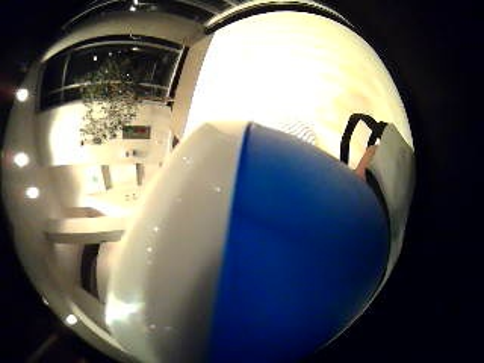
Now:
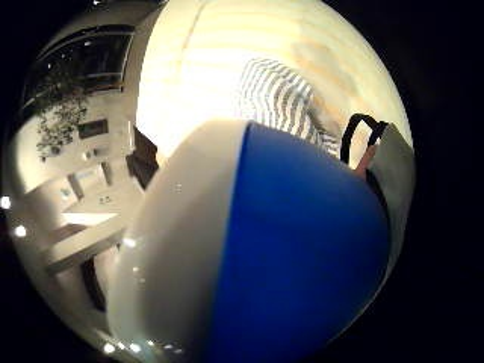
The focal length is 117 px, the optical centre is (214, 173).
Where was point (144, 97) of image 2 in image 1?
[193, 119]
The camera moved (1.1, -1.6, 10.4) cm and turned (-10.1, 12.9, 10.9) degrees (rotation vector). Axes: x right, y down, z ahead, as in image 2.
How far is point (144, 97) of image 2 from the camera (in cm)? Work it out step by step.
Same point in image 1: (193, 119)
Lens distortion: too large to triangulate
Estimated depth: about 48.9 cm
